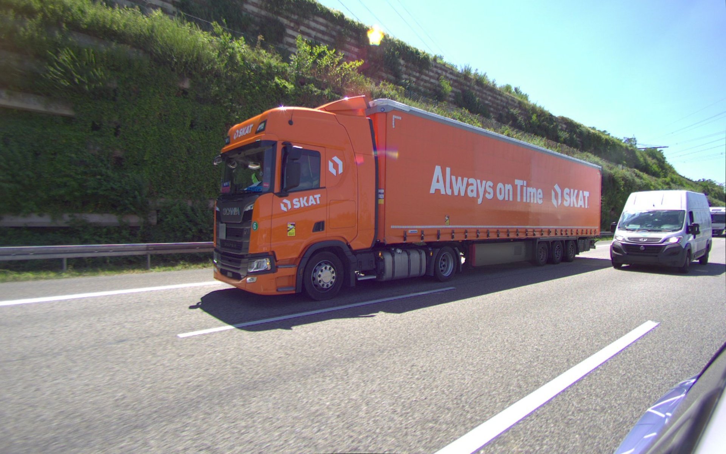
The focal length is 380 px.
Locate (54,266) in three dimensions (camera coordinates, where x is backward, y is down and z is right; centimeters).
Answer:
(-1116, 124, -902)

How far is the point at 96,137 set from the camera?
1323 centimetres

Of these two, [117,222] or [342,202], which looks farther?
[117,222]

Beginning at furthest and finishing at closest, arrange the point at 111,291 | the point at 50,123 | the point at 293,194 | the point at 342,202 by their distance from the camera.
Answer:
the point at 50,123
the point at 111,291
the point at 342,202
the point at 293,194

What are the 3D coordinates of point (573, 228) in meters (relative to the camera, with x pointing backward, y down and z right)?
(-14.59, 0.22, 8.36)

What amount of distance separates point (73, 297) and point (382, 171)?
6360 mm

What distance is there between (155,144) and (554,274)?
47.5ft

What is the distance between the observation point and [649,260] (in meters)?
12.1

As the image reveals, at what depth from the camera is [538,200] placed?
12.7 m

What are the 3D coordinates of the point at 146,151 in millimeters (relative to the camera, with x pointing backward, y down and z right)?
(-14123, -2557, -7946)

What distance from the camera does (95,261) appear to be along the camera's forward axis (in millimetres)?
11956

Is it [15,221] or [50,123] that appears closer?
[15,221]

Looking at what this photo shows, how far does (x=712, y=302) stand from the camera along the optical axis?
7.01m

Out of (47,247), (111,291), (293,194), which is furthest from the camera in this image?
(47,247)

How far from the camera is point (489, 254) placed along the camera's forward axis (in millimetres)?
10926

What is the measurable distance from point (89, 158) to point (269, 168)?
29.3ft

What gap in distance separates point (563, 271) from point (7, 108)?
60.3 feet

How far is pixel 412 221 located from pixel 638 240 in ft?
28.9

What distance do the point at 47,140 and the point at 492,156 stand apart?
1418cm

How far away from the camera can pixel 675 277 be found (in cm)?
1012

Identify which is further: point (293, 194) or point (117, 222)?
point (117, 222)

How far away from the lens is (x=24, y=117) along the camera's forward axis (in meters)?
12.5

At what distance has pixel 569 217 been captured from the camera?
1440 centimetres
